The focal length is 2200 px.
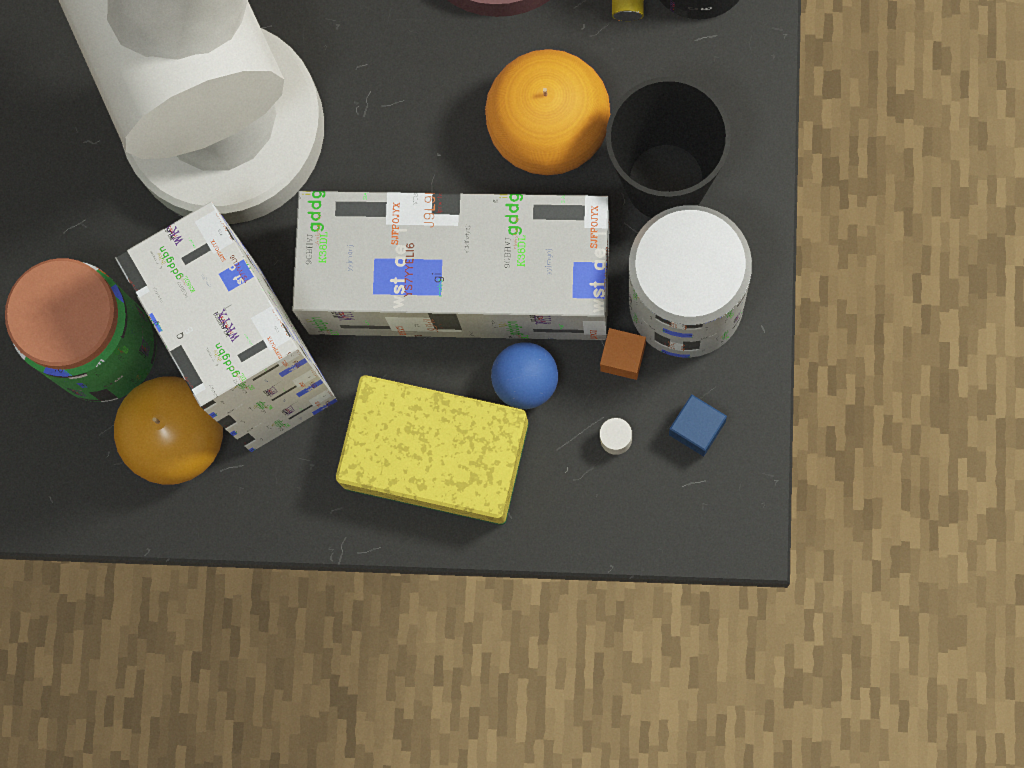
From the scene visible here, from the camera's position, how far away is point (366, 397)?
1388 mm

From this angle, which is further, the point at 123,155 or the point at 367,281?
the point at 123,155

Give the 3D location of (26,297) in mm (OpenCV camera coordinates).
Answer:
(-295, -53, 1333)

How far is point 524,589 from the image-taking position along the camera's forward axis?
223.2 cm

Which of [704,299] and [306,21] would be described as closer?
[704,299]

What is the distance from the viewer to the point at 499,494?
137.2 cm

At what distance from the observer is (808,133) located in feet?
7.557

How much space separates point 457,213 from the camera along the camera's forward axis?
1.372 metres

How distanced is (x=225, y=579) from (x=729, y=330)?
995mm

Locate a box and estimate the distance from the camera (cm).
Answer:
(225,328), 126.5 cm

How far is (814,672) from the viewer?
220.1 cm

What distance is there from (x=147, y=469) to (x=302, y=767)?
2.949 ft

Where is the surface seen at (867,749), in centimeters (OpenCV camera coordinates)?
(35.4, 36.3, 218.4)

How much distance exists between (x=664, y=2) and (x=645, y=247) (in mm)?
217

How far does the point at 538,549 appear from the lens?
1.404 meters

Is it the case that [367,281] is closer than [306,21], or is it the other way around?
[367,281]

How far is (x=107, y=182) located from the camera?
1.465 m

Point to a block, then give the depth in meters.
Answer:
(623, 354), 1.400 meters

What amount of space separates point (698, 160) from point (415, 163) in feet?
0.613
